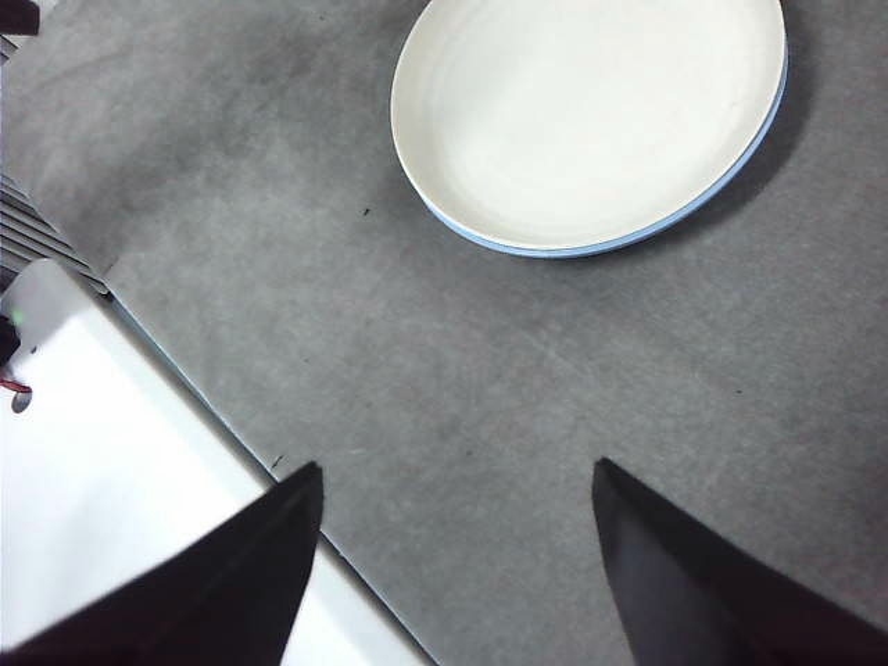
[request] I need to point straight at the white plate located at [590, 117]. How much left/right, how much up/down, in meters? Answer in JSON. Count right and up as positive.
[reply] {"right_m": 0.073, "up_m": 0.057}
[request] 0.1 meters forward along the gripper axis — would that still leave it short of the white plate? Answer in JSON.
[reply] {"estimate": true}
